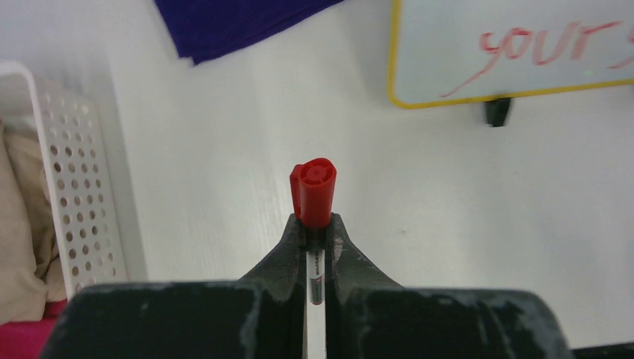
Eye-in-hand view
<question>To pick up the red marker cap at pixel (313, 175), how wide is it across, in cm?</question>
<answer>1.5</answer>
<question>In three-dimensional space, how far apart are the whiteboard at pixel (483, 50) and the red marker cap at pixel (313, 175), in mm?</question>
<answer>221</answer>
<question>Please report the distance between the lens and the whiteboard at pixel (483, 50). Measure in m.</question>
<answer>0.252</answer>
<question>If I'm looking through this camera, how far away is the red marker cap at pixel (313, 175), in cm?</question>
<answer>10.3</answer>
